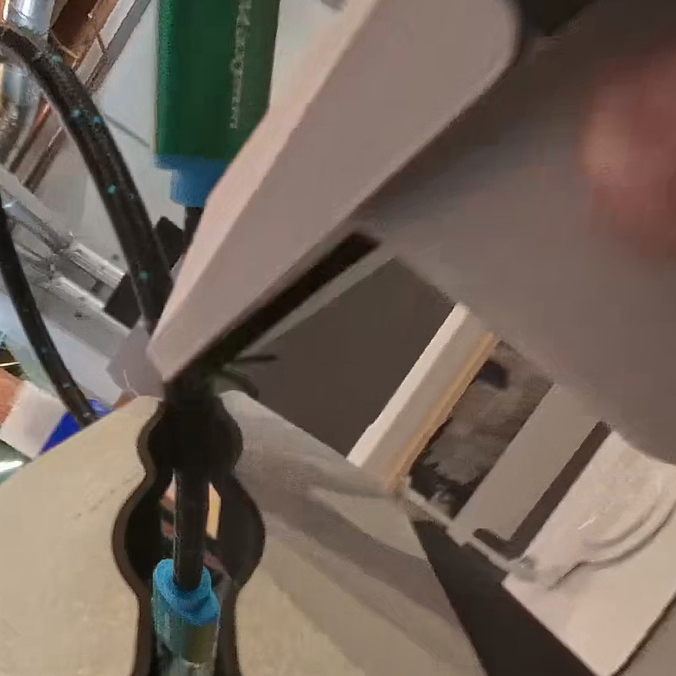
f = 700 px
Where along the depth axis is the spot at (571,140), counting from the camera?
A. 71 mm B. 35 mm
A
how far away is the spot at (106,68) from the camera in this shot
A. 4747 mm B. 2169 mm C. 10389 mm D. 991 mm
A
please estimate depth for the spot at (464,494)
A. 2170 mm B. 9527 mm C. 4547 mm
A
